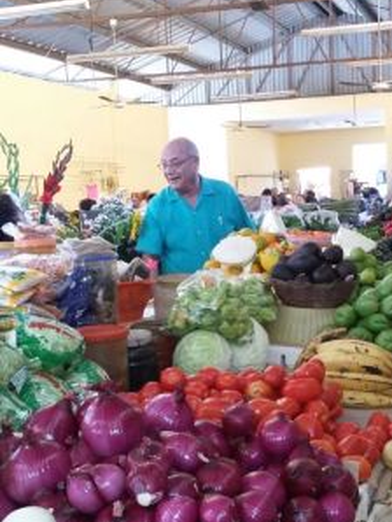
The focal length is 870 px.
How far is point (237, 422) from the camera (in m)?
1.962
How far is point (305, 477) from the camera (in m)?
1.798
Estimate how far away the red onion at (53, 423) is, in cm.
176.2
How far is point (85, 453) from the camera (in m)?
1.698
